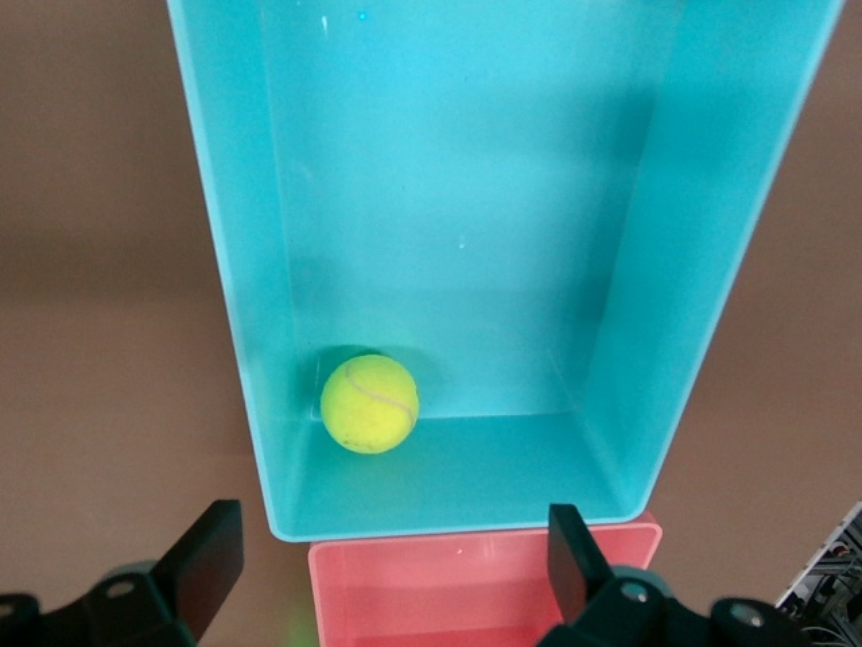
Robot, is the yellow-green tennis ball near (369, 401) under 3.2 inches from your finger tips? No.
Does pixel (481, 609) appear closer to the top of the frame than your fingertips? No.
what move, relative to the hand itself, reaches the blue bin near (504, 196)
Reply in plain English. 2.2 inches to the right, 4.7 inches up and 6.7 inches forward in the hand's frame.
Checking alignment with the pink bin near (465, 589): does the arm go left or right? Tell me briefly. Right, as far as I can tell.
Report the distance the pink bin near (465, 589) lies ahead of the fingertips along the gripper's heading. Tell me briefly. 13.4 inches forward.
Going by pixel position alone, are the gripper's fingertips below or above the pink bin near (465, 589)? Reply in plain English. In the 2D image, the gripper's fingertips are above the pink bin near (465, 589).
